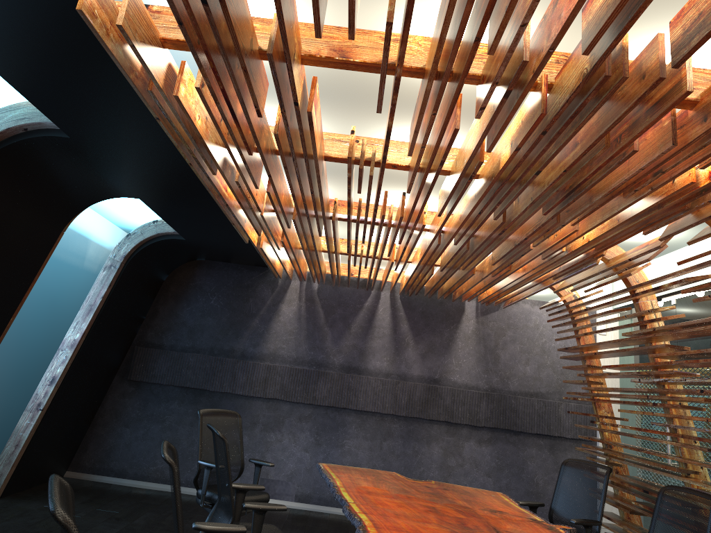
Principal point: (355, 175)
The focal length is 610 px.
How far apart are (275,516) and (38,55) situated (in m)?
6.35

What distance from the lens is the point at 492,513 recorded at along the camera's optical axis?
4685 mm

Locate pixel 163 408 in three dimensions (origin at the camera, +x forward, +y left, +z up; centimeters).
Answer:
(830, 262, -318)

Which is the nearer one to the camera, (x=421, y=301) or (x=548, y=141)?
(x=548, y=141)

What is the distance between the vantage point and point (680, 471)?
4951mm

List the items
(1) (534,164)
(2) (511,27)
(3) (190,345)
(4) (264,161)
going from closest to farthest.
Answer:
(2) (511,27) → (1) (534,164) → (4) (264,161) → (3) (190,345)

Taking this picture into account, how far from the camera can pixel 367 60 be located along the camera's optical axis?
9.59 feet

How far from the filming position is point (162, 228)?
742 centimetres

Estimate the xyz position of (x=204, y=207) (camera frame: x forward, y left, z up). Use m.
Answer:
(5.83, 1.45, -0.31)

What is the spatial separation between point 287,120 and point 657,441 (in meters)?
4.33

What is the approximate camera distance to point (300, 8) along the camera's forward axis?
3.40m

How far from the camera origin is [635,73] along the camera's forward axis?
8.67ft

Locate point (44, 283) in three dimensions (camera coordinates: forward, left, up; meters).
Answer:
(7.87, 4.02, -1.40)

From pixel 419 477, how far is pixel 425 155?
591cm

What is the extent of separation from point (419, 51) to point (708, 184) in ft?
5.99

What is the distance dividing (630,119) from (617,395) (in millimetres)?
3868

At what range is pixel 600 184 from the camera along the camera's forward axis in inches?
150

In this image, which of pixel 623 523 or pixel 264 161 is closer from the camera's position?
pixel 264 161

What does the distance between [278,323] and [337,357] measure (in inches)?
38.2

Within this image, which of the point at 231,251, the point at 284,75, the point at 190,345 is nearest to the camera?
the point at 284,75

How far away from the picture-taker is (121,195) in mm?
5748

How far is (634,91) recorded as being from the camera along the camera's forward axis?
263 centimetres

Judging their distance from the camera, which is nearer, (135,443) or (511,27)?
(511,27)
